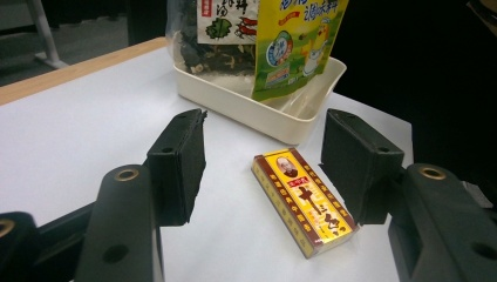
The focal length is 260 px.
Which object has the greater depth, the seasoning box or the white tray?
the white tray
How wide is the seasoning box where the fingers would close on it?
around 6.1 centimetres
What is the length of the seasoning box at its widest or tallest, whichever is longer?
around 12.0 centimetres
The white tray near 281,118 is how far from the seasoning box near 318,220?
around 13.6 centimetres
